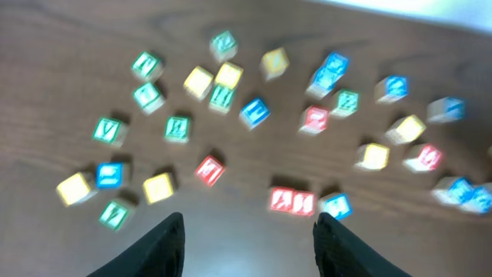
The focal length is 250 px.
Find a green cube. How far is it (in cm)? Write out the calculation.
Location: (177, 131)
Opposite edges: (176, 141), (178, 116)
Apparent span = √((178 − 176)² + (141 − 116)²) = 25 px
Real span ≈ 3.6 cm
Distance from the camera = focal length × real span / apparent span = 250 × 3.6 / 25 = 36.0 cm
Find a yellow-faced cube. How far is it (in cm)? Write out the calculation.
Location: (197, 85)
Opposite edges: (191, 94), (207, 71)
Apparent span = √((207 − 191)² + (94 − 71)²) = 28 px
Real span ≈ 4.0 cm
Distance from the camera = focal length × real span / apparent span = 250 × 4.0 / 28 = 35.7 cm
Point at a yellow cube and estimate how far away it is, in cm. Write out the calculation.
Location: (227, 77)
Opposite edges: (224, 85), (233, 65)
Apparent span = √((233 − 224)² + (85 − 65)²) = 22 px
Real span ≈ 3.4 cm
Distance from the camera = focal length × real span / apparent span = 250 × 3.4 / 22 = 38.6 cm
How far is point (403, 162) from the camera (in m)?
0.40
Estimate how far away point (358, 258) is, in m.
0.06
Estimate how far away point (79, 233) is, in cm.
34.2
